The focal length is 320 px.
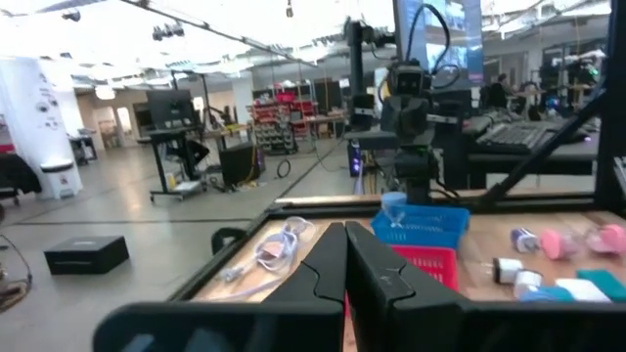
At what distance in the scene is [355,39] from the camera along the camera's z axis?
111.8cm

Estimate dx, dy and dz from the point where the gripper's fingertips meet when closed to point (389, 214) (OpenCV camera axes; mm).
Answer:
(120, 44, 448)

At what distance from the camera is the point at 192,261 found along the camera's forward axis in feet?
8.090

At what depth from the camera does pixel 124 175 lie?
5.295 metres

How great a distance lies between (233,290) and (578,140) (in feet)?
3.362

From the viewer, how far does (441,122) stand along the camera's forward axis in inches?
20.89

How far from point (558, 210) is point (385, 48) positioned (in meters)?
0.819

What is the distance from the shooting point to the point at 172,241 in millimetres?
2896

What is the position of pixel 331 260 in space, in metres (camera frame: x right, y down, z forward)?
(0.004, 0.019, 0.075)

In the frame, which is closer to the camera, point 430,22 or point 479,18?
point 430,22

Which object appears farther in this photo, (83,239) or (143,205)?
(143,205)

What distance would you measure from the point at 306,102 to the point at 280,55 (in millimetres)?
832

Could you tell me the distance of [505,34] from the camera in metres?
4.388

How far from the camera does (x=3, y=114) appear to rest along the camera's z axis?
13.885 ft

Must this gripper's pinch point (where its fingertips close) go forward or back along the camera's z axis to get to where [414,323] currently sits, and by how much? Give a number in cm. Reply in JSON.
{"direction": "back", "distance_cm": 6.0}

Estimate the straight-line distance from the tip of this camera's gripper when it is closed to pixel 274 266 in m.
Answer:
0.469

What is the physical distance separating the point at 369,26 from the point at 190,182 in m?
3.894

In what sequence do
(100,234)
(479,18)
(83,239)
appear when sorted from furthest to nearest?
1. (100,234)
2. (83,239)
3. (479,18)

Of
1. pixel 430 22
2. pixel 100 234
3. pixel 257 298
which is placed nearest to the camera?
pixel 257 298

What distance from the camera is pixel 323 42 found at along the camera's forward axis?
4.921m

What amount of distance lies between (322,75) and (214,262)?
4933 mm

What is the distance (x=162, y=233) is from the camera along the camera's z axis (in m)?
3.112

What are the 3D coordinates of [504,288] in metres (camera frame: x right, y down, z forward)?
(0.253, 0.148, 0.422)

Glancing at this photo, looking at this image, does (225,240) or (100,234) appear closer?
(225,240)

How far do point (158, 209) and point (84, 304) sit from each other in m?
1.890

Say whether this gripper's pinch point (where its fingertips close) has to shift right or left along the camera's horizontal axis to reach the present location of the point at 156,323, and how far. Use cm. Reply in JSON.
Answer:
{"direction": "left", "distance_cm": 2.8}

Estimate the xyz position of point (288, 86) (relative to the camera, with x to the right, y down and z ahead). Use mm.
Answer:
(-456, -1513, 5181)
